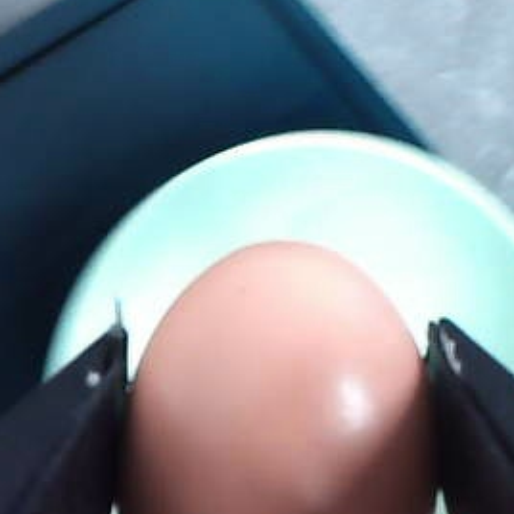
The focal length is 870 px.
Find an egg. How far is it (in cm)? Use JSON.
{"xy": [280, 461], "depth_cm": 9.5}
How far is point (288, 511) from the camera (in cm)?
9.4
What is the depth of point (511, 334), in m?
0.248
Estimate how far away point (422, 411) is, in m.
0.108
